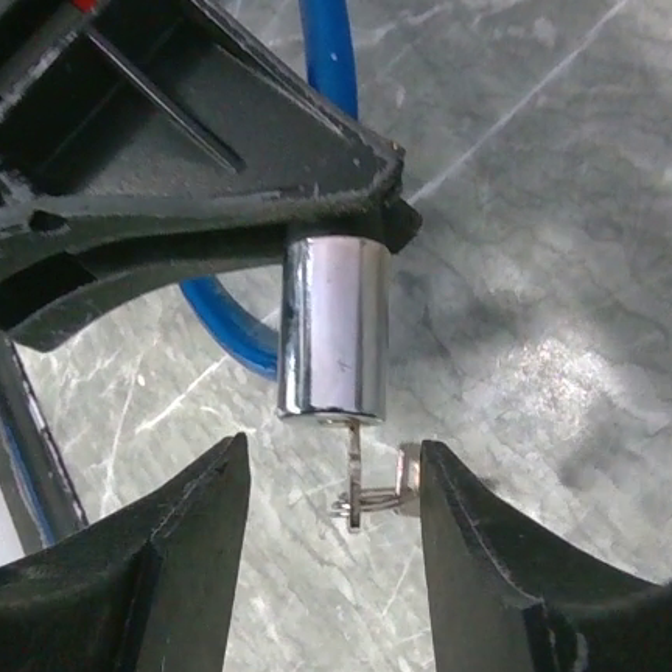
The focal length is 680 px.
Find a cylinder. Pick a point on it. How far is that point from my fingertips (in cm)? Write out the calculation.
Where the fingertips would meet: pixel (331, 455), depth ≈ 14.9 cm
Cylinder: pixel (338, 265), depth ≈ 14.6 cm
Ahead = object depth - fingertip depth = 14.6 - 14.9 = -0.3 cm
Right of the fingertips ≈ 0.2 cm
Down from the fingertips ≈ -4.1 cm
Total distance = √(ahead² + right² + down²) = √((-0.3)² + 0.2² + (-4.1)²) = 4.1 cm
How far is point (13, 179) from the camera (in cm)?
15.6
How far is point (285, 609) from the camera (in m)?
0.299
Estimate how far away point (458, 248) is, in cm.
21.6
